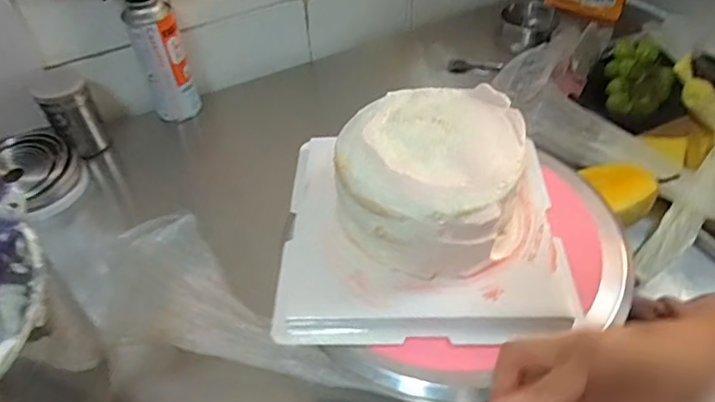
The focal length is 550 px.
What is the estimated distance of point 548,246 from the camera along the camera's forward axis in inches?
17.65

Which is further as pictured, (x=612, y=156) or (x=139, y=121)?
(x=139, y=121)

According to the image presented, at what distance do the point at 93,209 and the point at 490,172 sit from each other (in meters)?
0.65

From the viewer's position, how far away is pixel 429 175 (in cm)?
38.9

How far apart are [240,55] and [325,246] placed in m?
0.51

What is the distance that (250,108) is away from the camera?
91.4 centimetres

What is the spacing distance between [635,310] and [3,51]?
2.645 ft

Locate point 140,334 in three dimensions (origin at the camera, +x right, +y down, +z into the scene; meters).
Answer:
(-0.212, 0.130, 0.539)

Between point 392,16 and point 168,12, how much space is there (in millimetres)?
356

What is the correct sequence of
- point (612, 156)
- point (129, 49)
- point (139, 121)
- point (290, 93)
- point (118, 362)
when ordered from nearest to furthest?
point (118, 362)
point (612, 156)
point (129, 49)
point (139, 121)
point (290, 93)

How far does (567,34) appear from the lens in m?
0.93

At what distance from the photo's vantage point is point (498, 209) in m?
0.39

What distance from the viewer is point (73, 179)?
720mm

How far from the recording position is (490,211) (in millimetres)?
388

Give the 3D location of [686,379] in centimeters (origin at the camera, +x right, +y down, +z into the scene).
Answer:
(17.3, 9.4, 29.1)

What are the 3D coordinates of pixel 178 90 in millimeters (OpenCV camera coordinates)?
(-259, -160, 798)

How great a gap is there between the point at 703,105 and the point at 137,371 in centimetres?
74.6

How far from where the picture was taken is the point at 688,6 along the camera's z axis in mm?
1030

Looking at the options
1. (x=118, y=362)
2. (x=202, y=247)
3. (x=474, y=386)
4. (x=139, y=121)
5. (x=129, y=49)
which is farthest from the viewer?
(x=139, y=121)

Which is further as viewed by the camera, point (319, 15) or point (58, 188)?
point (319, 15)

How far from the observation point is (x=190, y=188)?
0.90m

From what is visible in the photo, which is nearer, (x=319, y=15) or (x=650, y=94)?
(x=650, y=94)

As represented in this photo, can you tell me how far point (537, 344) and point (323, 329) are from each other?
0.509ft
